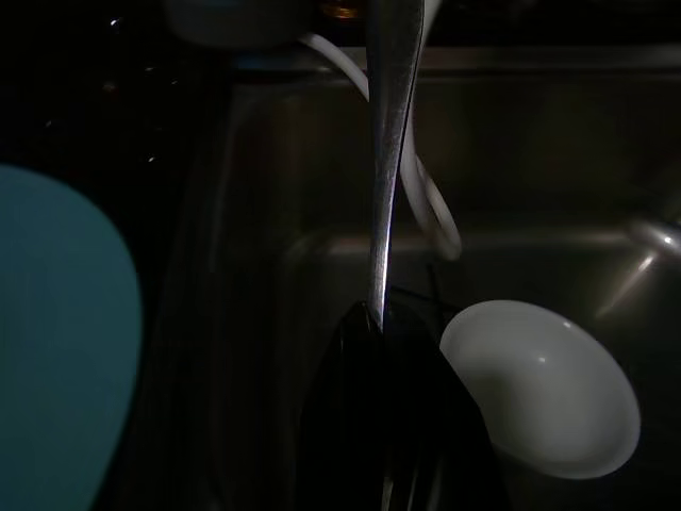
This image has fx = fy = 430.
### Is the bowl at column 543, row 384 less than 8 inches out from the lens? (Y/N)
N

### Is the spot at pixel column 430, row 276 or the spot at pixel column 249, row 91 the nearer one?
the spot at pixel column 249, row 91

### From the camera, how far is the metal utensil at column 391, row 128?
about 3.7 inches

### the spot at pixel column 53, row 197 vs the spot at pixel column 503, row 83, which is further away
the spot at pixel column 503, row 83

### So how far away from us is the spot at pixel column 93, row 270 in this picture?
about 5.7 inches

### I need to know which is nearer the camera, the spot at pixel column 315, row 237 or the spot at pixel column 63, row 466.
the spot at pixel column 63, row 466

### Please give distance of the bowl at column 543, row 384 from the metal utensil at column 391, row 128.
about 13.6 inches

